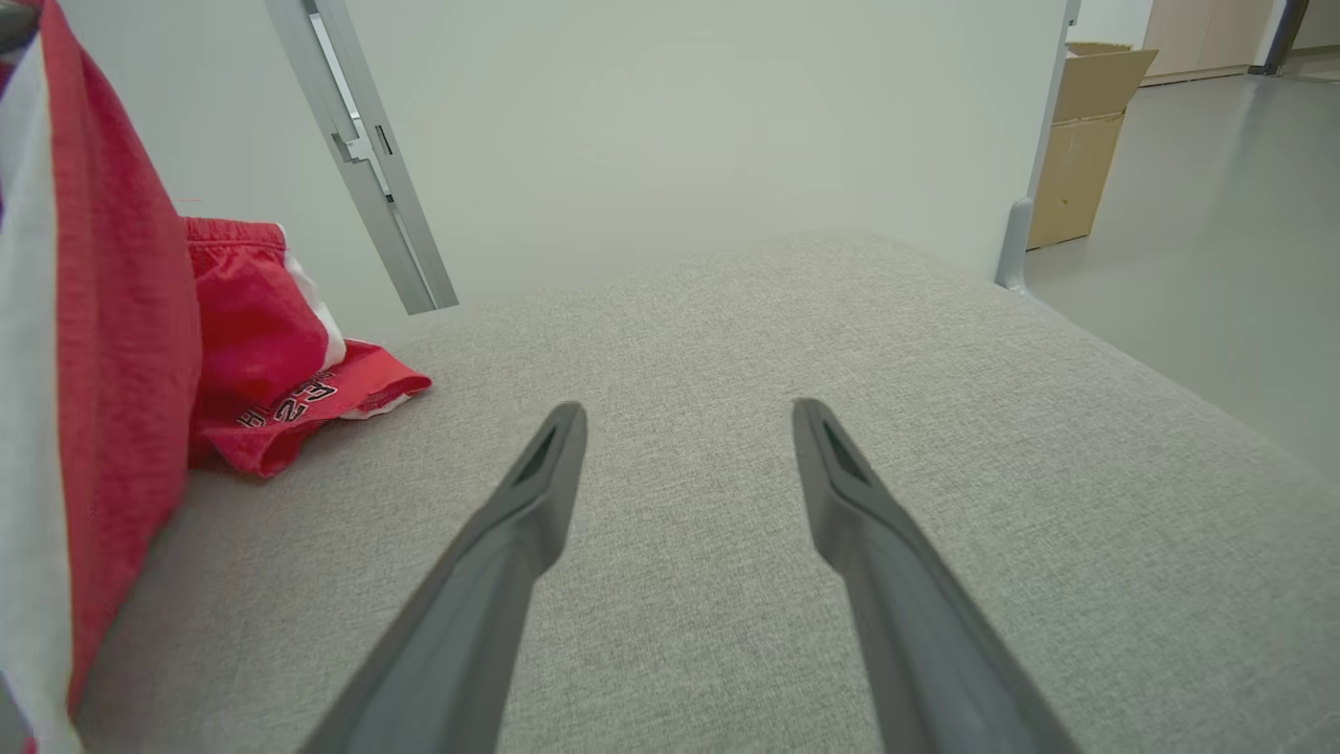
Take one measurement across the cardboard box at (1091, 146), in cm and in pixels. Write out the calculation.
Physical span ~ 45.8 cm
Endpoints: (1072, 238), (1113, 44)
Span in the image = sqrt((1113 - 1072)**2 + (238 - 44)**2) = 198 px
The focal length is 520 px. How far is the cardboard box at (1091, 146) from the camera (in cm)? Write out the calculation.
Distance from the camera = focal length * physical span / span in the image = 520 * 45.8 / 198 = 120.3 cm
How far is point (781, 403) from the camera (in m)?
0.28
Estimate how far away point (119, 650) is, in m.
0.20
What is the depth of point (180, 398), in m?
0.23
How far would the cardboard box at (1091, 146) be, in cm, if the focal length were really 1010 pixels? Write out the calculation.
Distance from the camera = focal length * physical span / span in the image = 1010 * 45.8 / 198 = 233.6 cm
